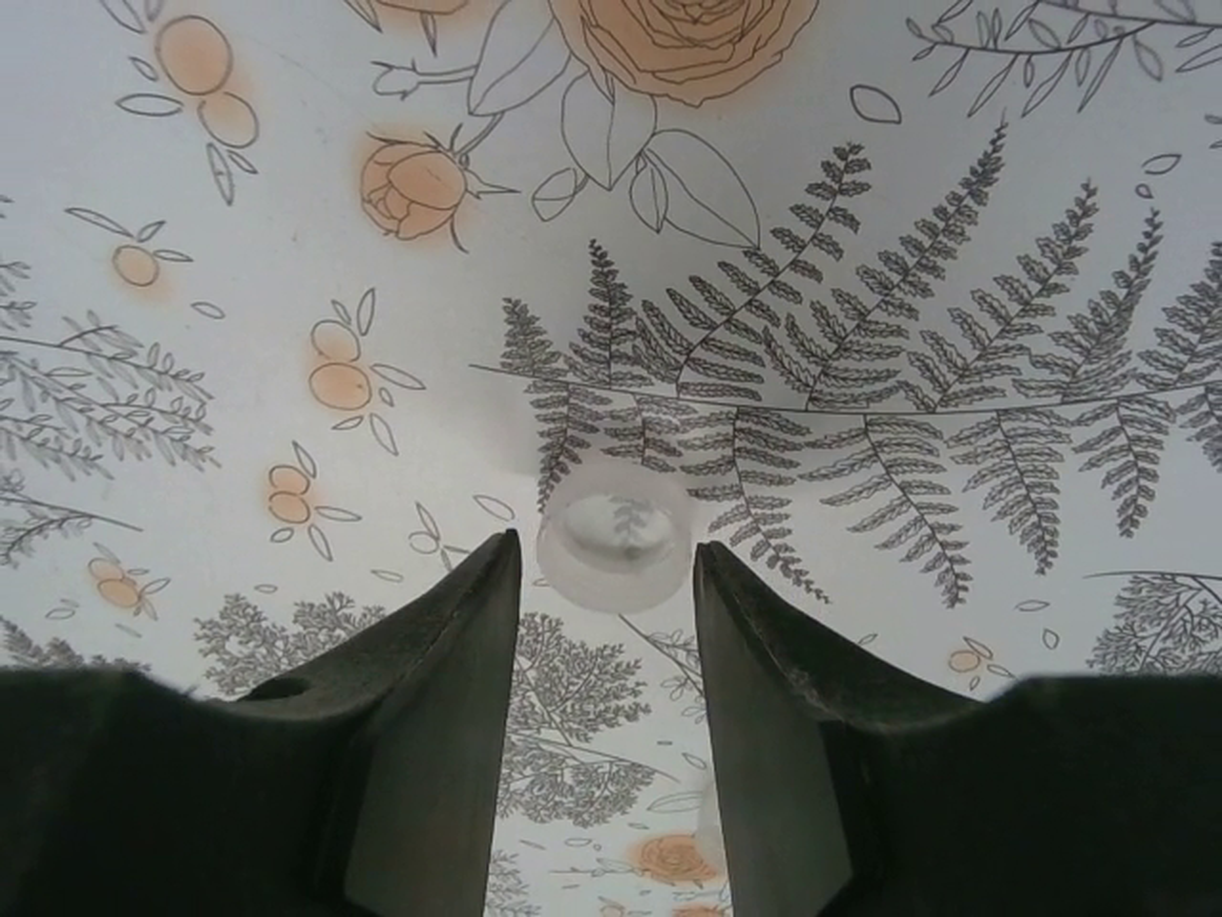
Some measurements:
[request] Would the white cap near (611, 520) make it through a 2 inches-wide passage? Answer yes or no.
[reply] Yes
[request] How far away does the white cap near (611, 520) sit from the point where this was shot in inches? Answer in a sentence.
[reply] The camera sees the white cap near (611, 520) at a depth of 6.5 inches.
